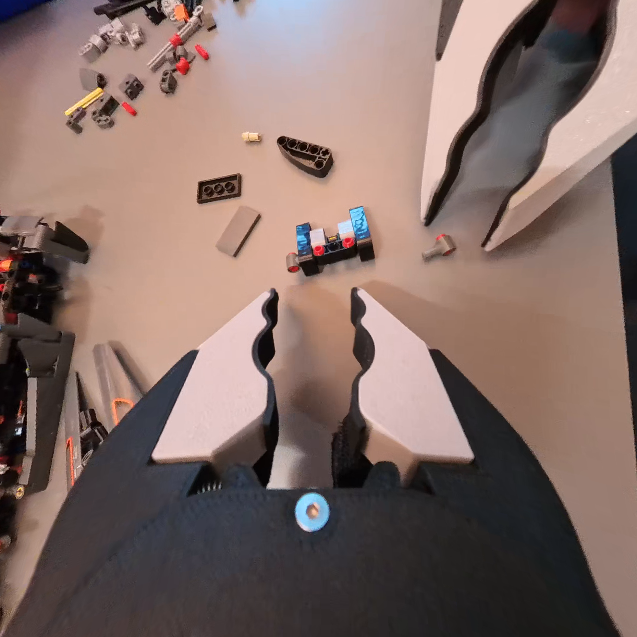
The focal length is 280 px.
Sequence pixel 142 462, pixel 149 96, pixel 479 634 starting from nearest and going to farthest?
pixel 479 634
pixel 142 462
pixel 149 96

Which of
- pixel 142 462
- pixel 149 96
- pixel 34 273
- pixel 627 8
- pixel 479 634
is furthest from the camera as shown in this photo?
pixel 149 96

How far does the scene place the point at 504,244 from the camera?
142 millimetres

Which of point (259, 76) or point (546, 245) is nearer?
point (546, 245)

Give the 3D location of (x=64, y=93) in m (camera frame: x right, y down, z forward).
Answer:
(-0.234, -0.207, 0.253)

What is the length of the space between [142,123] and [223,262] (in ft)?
0.49

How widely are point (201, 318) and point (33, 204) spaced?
20.3 cm

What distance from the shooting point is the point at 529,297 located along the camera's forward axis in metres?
0.14

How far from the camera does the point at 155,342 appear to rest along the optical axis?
0.584ft

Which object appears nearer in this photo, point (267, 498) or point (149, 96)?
point (267, 498)

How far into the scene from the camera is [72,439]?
164 mm

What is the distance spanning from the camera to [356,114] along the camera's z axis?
17.8 centimetres

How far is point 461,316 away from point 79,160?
31.6 centimetres

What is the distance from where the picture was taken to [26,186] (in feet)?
0.78

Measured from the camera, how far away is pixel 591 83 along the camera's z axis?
0.296 feet

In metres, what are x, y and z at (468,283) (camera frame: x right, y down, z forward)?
(0.077, -0.018, 0.143)

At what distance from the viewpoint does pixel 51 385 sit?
178 millimetres

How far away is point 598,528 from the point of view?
0.11 m

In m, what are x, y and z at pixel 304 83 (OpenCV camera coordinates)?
(-0.010, -0.162, 0.192)

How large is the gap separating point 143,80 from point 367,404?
31.6 centimetres

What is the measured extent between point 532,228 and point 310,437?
0.15m

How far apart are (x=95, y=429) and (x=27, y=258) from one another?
0.14 m

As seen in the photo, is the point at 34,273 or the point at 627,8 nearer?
the point at 627,8
